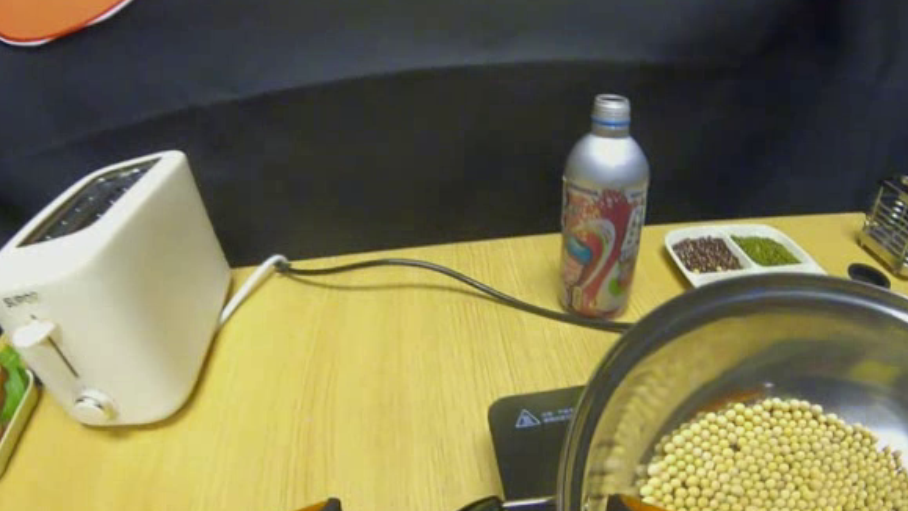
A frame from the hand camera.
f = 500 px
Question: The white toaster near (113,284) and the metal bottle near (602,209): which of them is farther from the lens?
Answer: The metal bottle

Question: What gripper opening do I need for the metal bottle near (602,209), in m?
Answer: 0.056 meters

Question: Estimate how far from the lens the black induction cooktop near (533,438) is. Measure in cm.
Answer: 23.8 centimeters

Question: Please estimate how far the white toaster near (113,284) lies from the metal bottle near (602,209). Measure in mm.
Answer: 299 millimeters

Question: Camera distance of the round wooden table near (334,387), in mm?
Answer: 311 millimeters

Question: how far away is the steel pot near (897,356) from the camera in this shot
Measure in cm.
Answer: 19.5 centimeters

